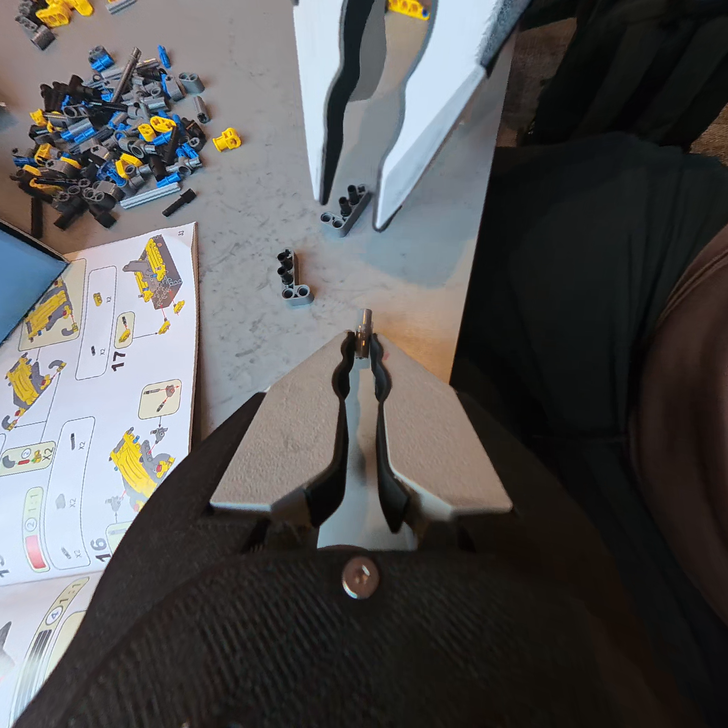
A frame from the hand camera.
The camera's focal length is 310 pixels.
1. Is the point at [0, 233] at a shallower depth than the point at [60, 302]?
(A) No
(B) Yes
(B)
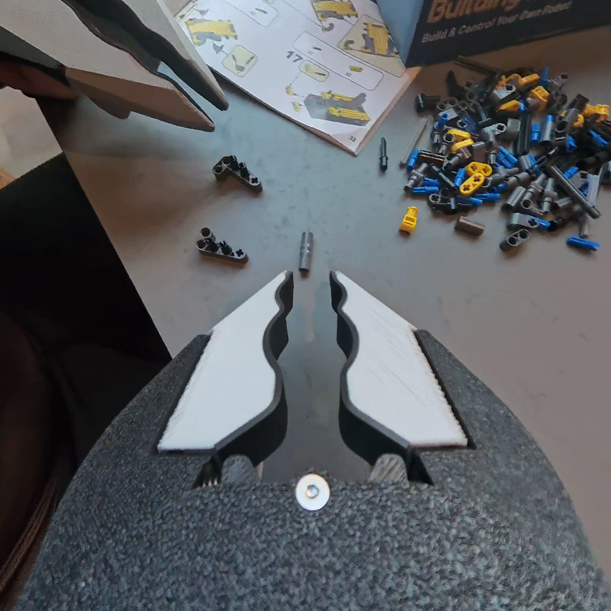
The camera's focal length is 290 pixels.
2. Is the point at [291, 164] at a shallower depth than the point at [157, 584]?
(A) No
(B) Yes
(A)
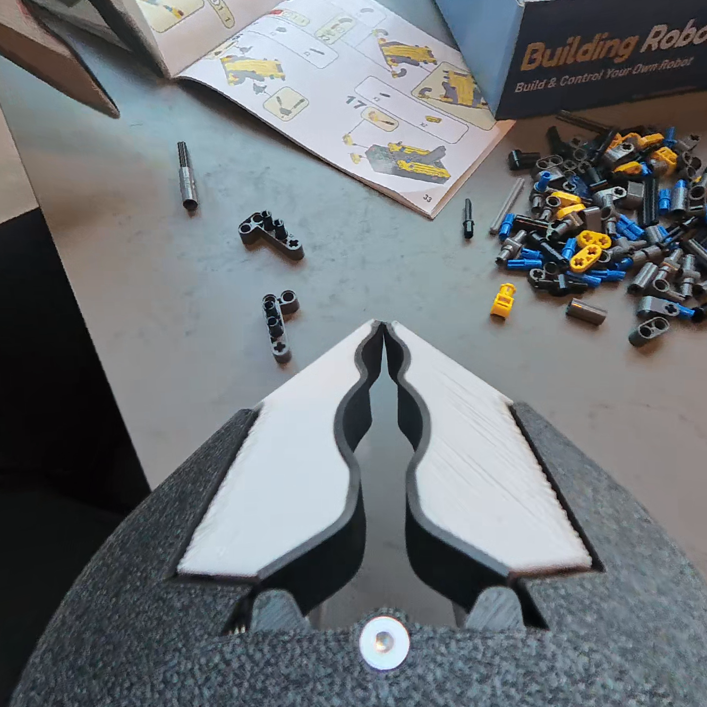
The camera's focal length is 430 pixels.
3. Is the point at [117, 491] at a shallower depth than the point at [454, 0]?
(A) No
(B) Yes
(A)
